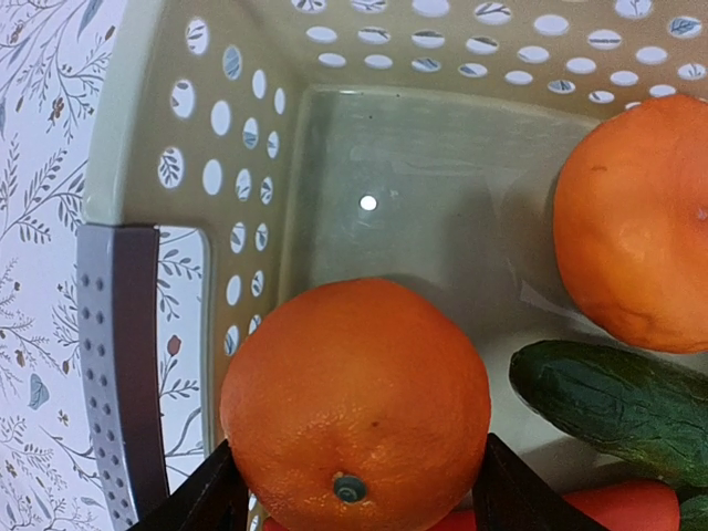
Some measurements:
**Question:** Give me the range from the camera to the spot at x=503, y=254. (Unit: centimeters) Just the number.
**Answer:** 12.5

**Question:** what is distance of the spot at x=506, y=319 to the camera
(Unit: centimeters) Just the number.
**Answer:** 12.6

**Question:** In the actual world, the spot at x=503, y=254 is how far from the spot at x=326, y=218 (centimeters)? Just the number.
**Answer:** 6.4

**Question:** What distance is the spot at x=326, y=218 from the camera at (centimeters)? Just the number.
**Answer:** 13.2

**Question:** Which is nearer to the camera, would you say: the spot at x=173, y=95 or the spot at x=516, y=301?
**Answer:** spot at x=173, y=95

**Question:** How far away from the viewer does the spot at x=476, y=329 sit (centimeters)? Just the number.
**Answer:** 12.8

